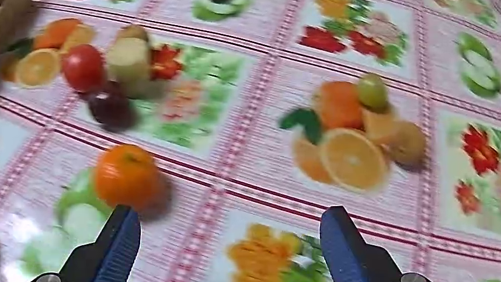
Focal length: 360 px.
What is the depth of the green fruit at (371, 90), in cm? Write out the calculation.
Actual size ≈ 2.7 cm
Edges: (368, 73), (376, 111)
Size in pixels = sqrt((376 - 368)^2 + (111 - 73)^2) = 39 px
Distance from the camera = focal length * actual size / size in pixels = 360 * 2.7 / 39 = 24.9 cm
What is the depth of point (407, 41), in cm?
29.0
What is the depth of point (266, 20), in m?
0.302
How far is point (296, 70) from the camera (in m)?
0.263
